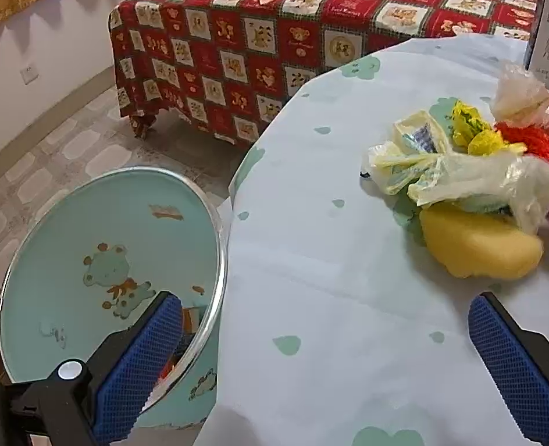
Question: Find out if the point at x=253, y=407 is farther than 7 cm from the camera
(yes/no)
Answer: Yes.

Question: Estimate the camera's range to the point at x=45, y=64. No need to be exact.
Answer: Around 146 cm.

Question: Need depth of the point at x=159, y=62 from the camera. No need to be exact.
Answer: Around 97 cm.

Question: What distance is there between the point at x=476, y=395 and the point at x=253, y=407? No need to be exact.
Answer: Around 11 cm.

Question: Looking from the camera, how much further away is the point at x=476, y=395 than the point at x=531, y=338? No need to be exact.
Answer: Around 7 cm.

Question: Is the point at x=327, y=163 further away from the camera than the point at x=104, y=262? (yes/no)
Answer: No.

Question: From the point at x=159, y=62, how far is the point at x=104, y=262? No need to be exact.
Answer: Around 82 cm.

